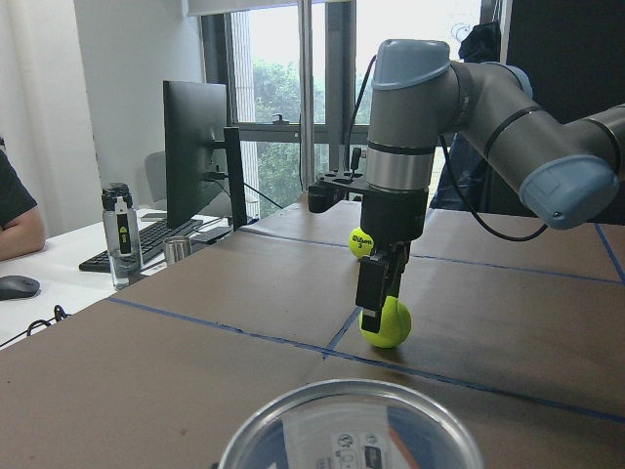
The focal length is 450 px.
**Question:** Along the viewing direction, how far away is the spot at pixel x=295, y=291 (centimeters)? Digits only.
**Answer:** 77.9

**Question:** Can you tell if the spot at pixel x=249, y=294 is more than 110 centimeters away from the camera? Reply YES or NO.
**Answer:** NO

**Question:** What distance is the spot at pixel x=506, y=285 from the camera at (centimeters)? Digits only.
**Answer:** 79.4

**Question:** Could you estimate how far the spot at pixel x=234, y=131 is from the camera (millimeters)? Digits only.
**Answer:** 1206

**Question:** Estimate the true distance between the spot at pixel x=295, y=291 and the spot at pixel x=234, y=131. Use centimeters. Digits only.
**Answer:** 59.5

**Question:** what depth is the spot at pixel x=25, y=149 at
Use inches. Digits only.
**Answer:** 88.5

